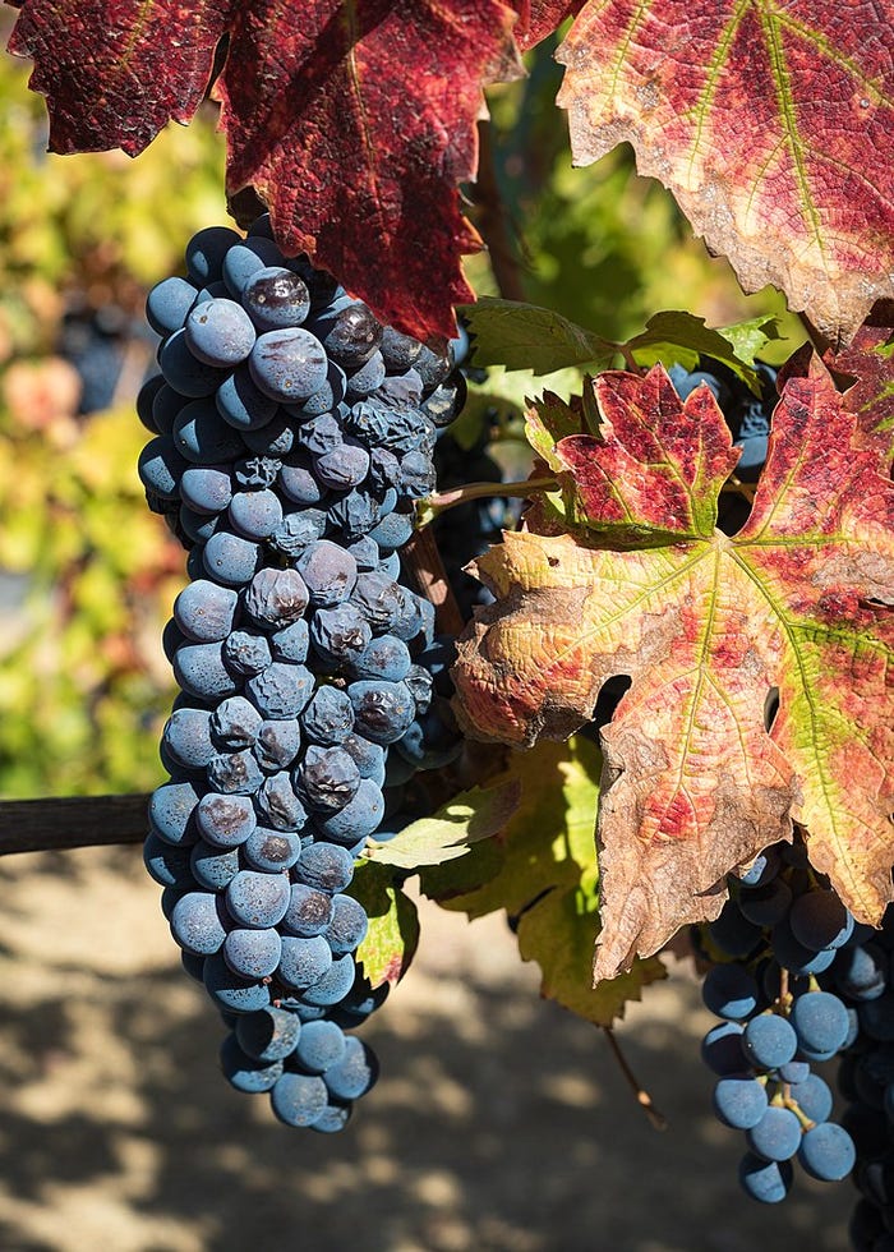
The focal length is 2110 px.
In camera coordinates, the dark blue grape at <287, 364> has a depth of three hundred eighty-four millimetres.
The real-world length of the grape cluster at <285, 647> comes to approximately one hundred seventy-four millimetres.
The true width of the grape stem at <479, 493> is three millimetres.
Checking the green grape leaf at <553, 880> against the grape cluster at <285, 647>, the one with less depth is the grape cluster.
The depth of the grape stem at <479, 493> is four hundred forty-six millimetres.
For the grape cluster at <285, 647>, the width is fifty-three millimetres.
